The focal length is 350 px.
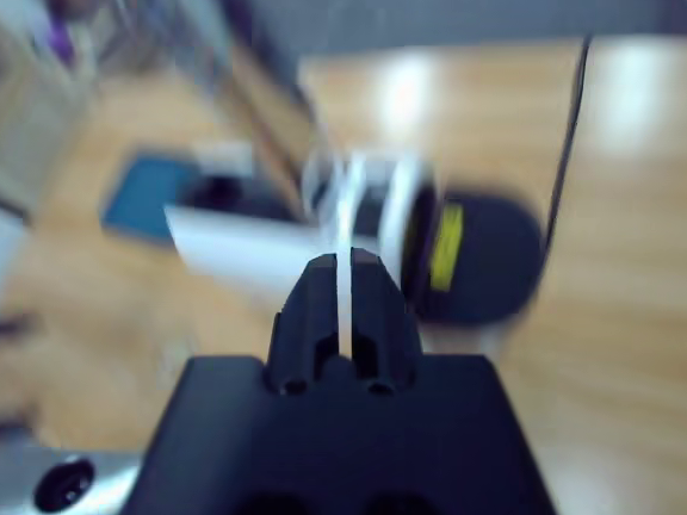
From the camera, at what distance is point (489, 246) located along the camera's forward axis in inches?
9.02

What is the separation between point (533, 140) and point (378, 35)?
1.60 meters

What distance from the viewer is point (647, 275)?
1.104 ft

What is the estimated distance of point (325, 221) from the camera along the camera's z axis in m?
0.22

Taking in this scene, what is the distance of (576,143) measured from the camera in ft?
1.34

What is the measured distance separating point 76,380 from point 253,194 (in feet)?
1.75

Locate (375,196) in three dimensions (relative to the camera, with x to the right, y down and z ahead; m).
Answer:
(0.018, -0.036, 0.208)

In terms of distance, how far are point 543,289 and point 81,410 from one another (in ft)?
2.16

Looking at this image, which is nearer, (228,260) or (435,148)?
(228,260)

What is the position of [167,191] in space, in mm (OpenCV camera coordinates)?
(-319, -120, 643)

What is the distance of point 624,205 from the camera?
14.47 inches

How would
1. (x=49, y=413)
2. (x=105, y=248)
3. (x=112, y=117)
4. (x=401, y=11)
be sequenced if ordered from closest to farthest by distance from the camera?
(x=49, y=413) → (x=105, y=248) → (x=112, y=117) → (x=401, y=11)

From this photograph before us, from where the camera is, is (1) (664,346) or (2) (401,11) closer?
(1) (664,346)

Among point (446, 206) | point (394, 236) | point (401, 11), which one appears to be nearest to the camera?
point (394, 236)

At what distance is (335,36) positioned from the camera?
6.080 feet

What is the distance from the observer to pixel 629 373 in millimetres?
311

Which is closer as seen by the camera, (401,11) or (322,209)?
(322,209)

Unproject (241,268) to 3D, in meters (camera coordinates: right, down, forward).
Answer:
(-0.075, 0.008, 0.260)

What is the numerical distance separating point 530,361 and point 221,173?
0.33 meters

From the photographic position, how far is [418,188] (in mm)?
218

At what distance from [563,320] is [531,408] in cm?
9.1

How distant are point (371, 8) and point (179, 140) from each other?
1603 mm

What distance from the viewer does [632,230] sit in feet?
1.17
